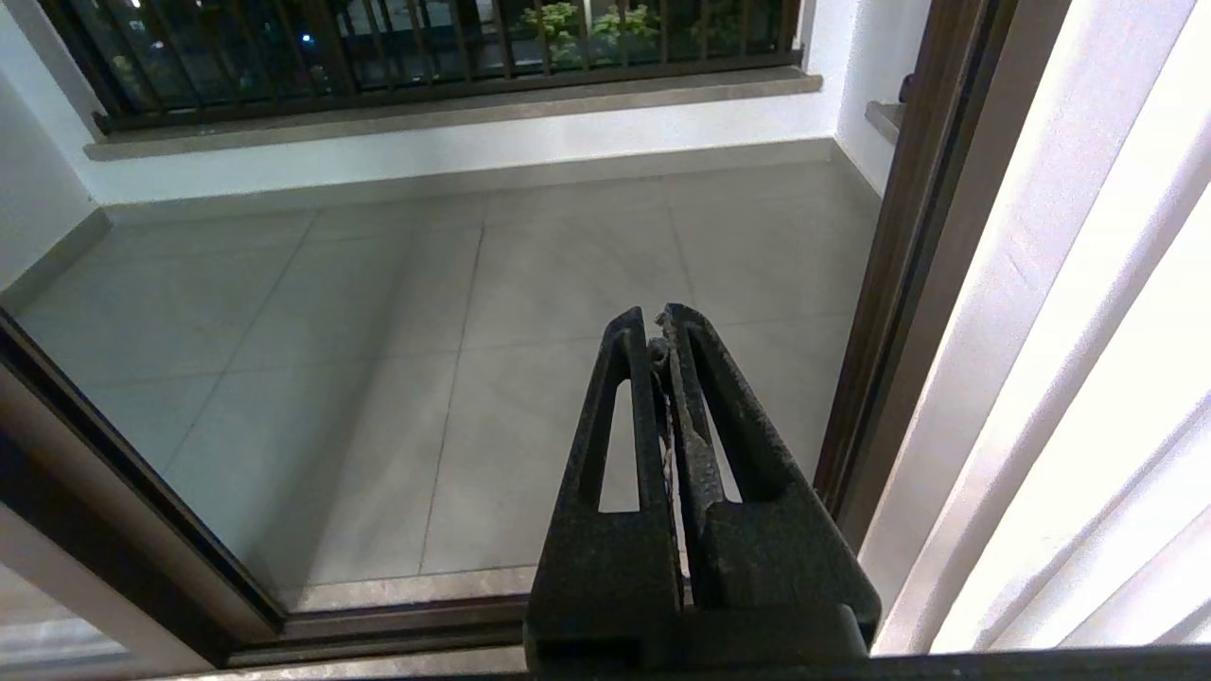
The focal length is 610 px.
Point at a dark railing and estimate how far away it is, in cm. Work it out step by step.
Position in the image: (186, 62)
Edges: (79, 66), (761, 66)
Size in the image = 761 - 79 = 682 px
Actual size ≈ 225.1 cm
Distance = focal length × actual size / size in the image = 610 × 225.1 / 682 = 201.3 cm
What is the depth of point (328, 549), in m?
1.103
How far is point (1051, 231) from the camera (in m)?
0.403
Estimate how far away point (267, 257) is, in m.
1.734
